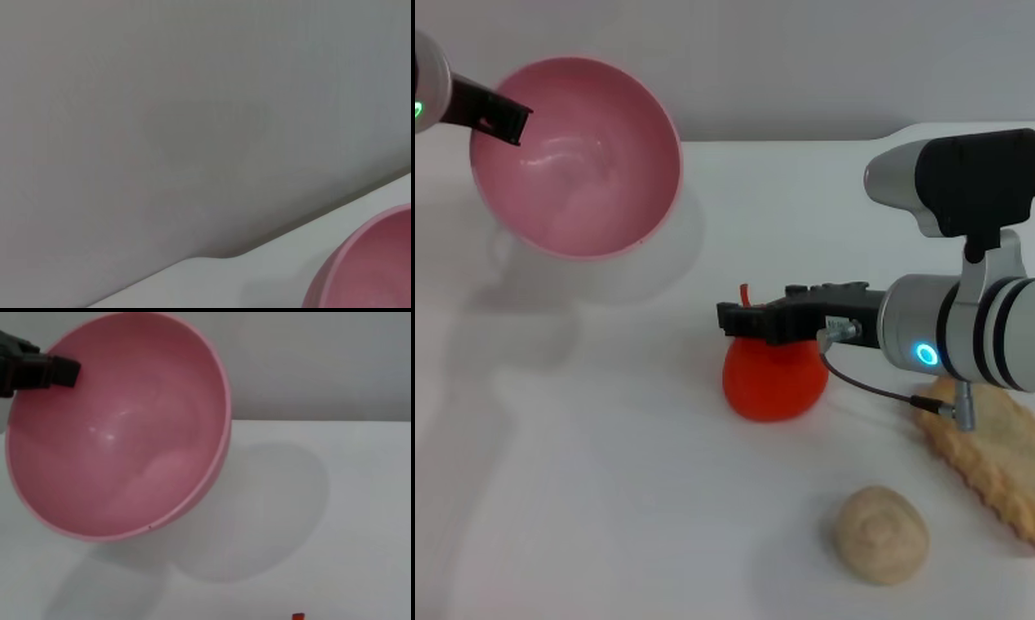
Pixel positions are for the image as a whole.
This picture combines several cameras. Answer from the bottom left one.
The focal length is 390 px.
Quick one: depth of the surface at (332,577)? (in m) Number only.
0.313

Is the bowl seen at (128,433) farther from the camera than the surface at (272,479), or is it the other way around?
surface at (272,479)

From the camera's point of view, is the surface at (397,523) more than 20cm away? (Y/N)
Y

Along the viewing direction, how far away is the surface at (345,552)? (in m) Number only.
0.323

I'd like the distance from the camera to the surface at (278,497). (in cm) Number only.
37.8

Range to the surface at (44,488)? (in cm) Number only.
29.4

